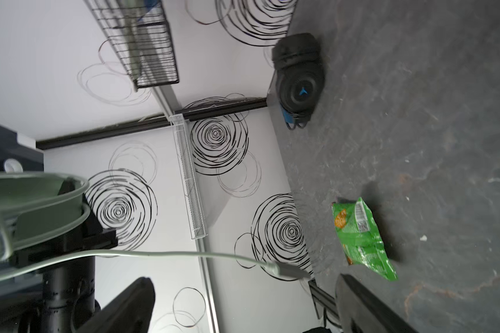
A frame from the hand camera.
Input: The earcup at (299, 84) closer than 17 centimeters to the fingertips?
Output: No.
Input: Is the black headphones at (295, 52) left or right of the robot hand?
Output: Right, no doubt.
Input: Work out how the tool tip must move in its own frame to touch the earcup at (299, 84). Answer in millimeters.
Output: You'd move 121 millimeters right, 61 millimeters up and 378 millimeters forward.
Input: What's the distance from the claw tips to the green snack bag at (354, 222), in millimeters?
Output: Approximately 324 millimeters.
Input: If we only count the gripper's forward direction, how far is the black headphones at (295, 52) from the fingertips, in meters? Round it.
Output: About 0.38 meters along the axis.
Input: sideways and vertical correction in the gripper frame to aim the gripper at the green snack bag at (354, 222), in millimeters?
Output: You'd move 200 millimeters right and 142 millimeters down.
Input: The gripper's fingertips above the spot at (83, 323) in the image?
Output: Yes.
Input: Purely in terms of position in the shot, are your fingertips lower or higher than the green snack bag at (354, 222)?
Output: In the shot, the fingertips appear lower than the green snack bag at (354, 222).
